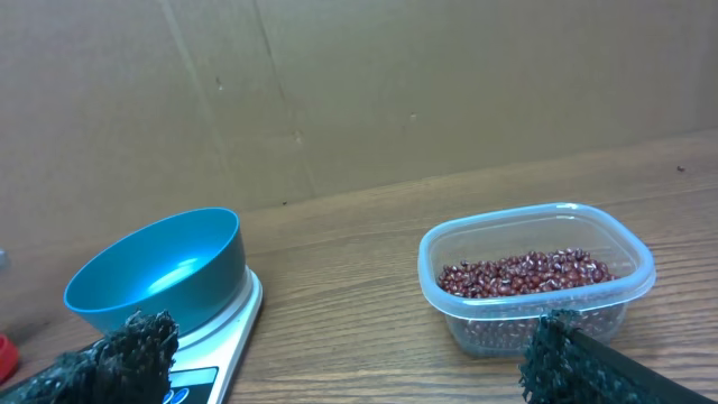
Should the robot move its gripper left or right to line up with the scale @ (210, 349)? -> Left
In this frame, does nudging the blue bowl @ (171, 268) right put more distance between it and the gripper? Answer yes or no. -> No
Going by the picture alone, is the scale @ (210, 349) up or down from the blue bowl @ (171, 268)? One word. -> Down
